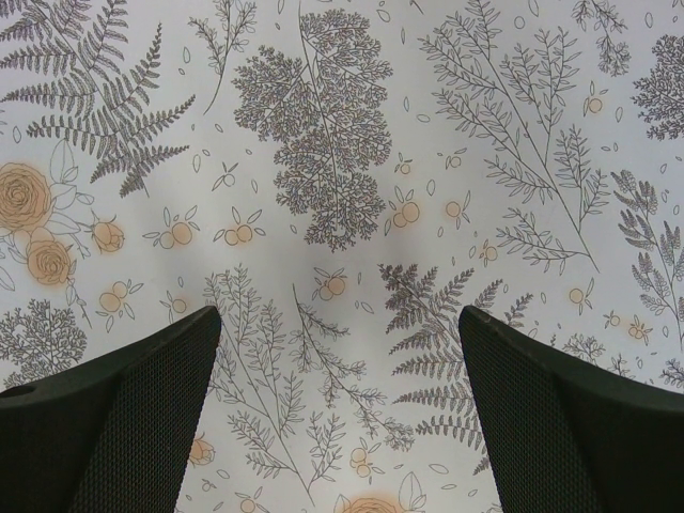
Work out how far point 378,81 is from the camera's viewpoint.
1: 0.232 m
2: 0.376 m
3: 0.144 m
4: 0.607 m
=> 1
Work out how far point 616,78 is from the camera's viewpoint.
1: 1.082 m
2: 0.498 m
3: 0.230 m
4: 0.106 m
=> 3
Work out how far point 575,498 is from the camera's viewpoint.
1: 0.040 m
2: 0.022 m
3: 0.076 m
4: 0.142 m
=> 3
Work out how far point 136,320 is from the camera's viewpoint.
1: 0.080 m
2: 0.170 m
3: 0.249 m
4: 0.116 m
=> 3
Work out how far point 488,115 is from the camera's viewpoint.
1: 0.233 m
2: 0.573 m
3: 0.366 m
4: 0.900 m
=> 1
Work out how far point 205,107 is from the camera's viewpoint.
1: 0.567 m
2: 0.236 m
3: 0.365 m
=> 2
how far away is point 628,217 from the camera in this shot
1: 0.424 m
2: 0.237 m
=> 2
